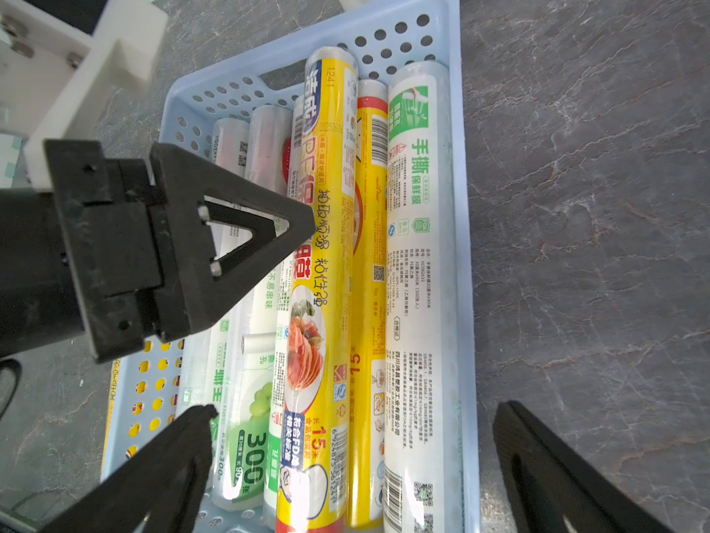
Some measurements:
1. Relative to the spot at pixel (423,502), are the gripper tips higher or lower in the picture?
higher
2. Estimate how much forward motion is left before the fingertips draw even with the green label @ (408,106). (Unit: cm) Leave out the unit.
17.3
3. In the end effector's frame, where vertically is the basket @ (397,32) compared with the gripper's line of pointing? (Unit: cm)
up 12.7
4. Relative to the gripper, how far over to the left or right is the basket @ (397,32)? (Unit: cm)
right 3.1
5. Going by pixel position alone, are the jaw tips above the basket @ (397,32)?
no
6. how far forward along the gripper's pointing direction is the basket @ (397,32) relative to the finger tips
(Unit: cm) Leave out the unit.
19.2
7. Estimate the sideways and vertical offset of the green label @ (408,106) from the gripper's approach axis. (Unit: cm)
right 4.0, then up 8.3
